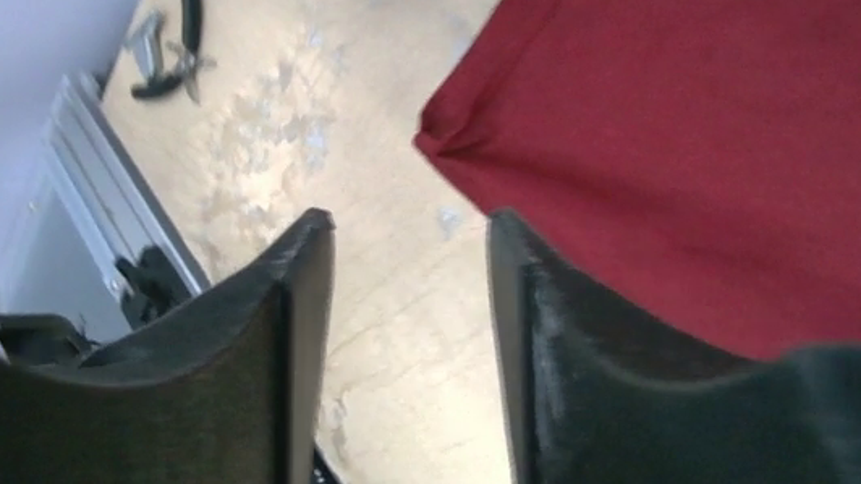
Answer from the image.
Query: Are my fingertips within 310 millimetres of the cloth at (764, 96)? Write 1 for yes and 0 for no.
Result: 1
